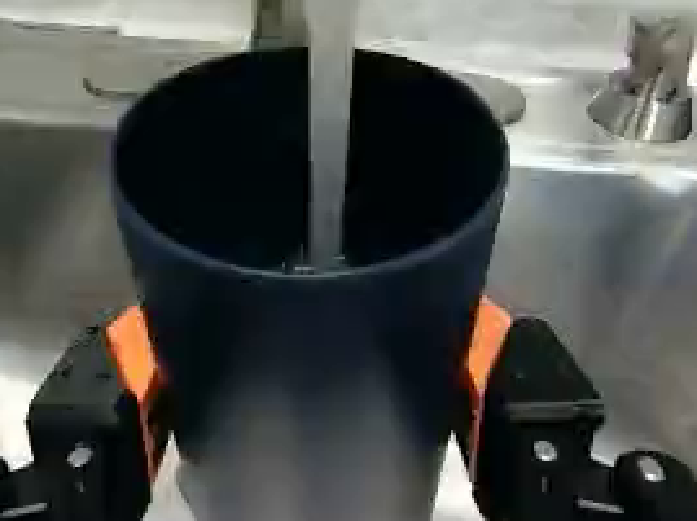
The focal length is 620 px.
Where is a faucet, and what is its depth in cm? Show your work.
Position in the image: (641, 102)
Edge pixels: (630, 139), (689, 15)
Span in the image = √((689 − 630)² + (139 − 15)²) = 137 px
True span ≈ 6.7 cm
Distance = focal length × true span ÷ span in the image = 620 × 6.7 ÷ 137 = 30.3 cm
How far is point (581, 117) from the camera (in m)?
0.346
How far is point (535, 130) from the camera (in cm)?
33.4
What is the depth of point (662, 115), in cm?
32.5
